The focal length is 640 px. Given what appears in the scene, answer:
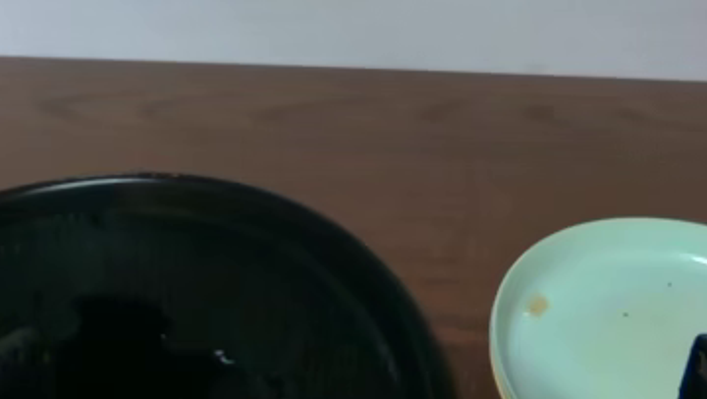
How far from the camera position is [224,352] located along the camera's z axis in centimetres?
30.7

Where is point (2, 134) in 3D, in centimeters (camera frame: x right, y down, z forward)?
(-27.1, -5.0, 49.0)

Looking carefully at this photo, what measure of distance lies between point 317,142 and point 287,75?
0.404 ft

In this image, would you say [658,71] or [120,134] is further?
[658,71]

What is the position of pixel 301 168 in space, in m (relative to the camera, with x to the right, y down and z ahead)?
(-0.036, -0.022, 0.445)

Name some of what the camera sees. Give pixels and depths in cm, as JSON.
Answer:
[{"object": "pale mint plate", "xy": [621, 346], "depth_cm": 30.6}]

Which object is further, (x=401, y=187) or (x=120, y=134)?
(x=120, y=134)

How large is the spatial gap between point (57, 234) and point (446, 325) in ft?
0.765

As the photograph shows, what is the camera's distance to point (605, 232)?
0.349 metres

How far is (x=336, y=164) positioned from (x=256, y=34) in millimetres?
221

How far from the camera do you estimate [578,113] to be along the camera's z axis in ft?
1.656

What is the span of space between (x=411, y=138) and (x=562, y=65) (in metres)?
0.213

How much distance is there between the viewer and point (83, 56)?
2.079 ft

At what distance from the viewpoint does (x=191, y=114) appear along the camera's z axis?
1.685 ft

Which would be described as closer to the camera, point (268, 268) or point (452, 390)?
point (452, 390)

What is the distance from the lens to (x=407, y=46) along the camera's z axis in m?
0.598

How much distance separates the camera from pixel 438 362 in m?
0.299

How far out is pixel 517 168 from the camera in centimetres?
44.1
